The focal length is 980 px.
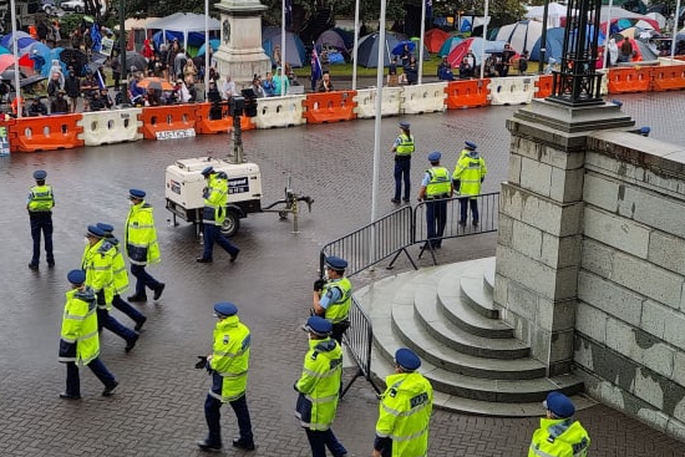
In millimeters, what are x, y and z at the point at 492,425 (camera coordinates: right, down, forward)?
(1709, 2247, 11472)

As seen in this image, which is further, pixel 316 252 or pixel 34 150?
pixel 34 150

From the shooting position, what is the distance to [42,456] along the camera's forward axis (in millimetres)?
10413

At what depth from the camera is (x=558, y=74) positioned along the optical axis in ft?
40.3

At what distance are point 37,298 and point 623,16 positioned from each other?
33.4 meters

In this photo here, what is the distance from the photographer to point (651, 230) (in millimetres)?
11118

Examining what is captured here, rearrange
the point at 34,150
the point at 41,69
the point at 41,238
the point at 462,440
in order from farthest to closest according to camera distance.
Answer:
the point at 41,69
the point at 34,150
the point at 41,238
the point at 462,440

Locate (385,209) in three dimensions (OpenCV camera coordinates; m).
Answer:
(0.85, -0.38, 19.54)

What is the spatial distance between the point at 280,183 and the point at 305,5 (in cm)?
1673

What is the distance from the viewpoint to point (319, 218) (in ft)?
61.9

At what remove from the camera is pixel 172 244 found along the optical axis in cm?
1732

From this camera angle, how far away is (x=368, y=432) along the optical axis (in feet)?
37.1

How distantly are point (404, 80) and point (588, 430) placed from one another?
23137 millimetres

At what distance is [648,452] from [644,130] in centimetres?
543

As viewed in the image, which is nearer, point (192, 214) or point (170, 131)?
point (192, 214)

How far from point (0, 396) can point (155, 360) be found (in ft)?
6.68

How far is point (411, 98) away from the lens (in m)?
29.2

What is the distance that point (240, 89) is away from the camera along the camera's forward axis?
2943 cm

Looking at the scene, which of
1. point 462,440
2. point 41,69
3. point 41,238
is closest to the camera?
point 462,440

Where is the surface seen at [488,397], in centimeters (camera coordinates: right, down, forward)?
(173, 200, 1188)

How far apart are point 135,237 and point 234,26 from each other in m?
17.3

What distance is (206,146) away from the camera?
24890mm

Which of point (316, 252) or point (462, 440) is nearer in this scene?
point (462, 440)
